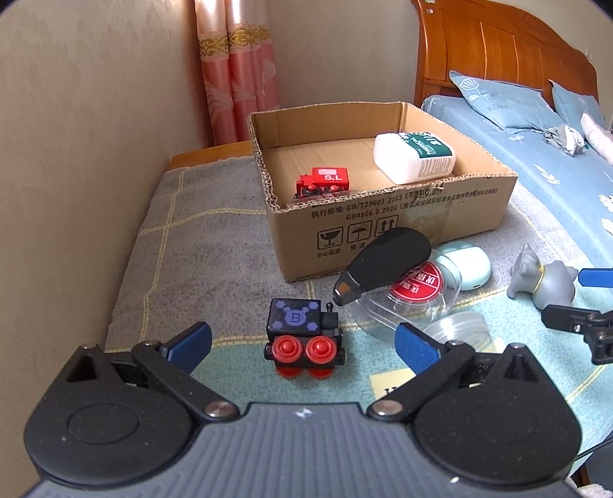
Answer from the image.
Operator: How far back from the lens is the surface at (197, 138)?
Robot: 63.1 cm
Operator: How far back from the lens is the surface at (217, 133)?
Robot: 69.8 cm
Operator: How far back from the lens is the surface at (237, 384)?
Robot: 18.5 cm
